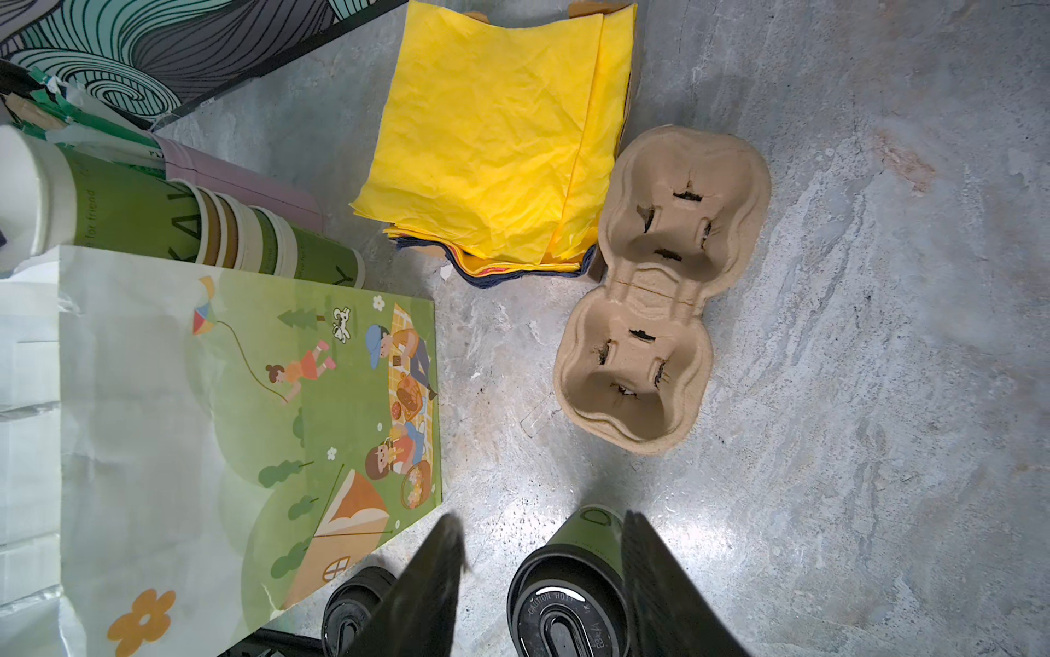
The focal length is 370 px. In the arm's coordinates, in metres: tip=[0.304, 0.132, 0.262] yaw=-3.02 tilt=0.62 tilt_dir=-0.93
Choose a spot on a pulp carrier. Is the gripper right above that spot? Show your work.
Pulp carrier: at (653, 295)
Going straight down, the gripper lands at: (621, 414)
Gap right in the picture ≈ 0.024 m
Gap up in the picture ≈ 0.081 m
Picture right, in the arm's axes = (cos(yaw), sin(yaw)) = (cos(-3.02), sin(-3.02)) = (-0.993, -0.121)
Picture up, in the arm's axes = (-sin(yaw), cos(yaw)) = (0.121, -0.993)
Move = gap right × picture right + gap up × picture up = 0.024 × (-0.993, -0.121) + 0.081 × (0.121, -0.993) = (-0.014, -0.083) m
Target = tip + move = (0.304, 0.132) + (-0.014, -0.083) = (0.290, 0.049) m
Length of the move = √((-0.014)² + (-0.083)²) = 0.084 m
Lined up (within 0.02 m)? 0.084 ≥ 0.02, so no
